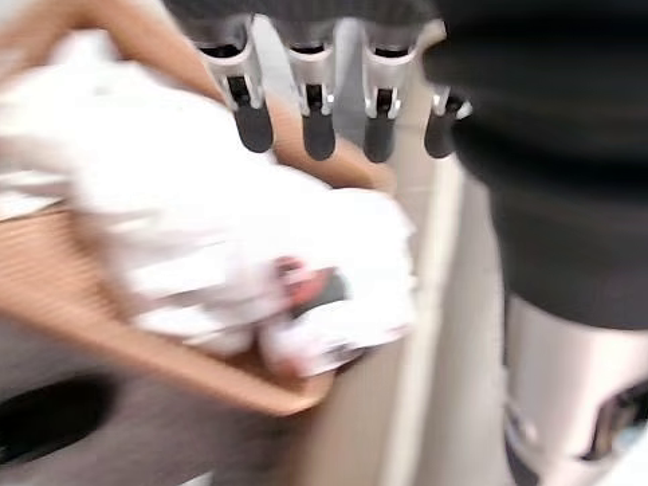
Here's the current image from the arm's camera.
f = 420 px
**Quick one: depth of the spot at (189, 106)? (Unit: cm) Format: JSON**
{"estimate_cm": 44.3}

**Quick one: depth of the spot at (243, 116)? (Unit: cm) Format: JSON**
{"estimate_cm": 15.6}

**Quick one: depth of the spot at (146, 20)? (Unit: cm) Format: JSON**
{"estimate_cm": 41.4}

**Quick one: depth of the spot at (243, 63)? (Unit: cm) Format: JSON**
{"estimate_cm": 13.3}

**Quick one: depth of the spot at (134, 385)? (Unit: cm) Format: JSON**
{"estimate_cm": 60.0}

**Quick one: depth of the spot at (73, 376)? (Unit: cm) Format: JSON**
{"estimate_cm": 57.0}

